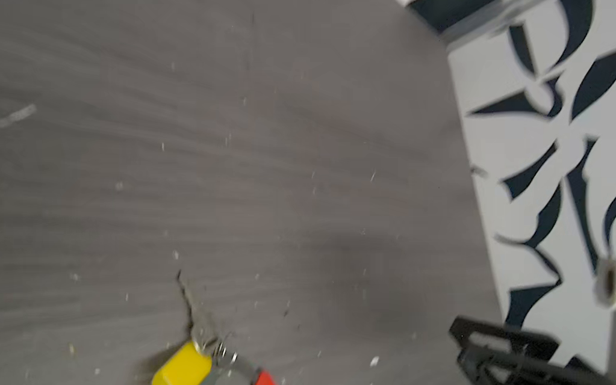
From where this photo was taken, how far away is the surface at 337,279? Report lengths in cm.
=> approximately 37.8 centimetres
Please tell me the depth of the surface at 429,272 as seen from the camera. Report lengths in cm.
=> approximately 51.6 centimetres
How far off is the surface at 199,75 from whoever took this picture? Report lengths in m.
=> approximately 0.321 metres
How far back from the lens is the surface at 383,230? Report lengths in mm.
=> approximately 461 millimetres
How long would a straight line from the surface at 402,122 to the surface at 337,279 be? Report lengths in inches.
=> approximately 10.9 inches
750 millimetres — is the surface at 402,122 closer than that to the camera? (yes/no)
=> yes
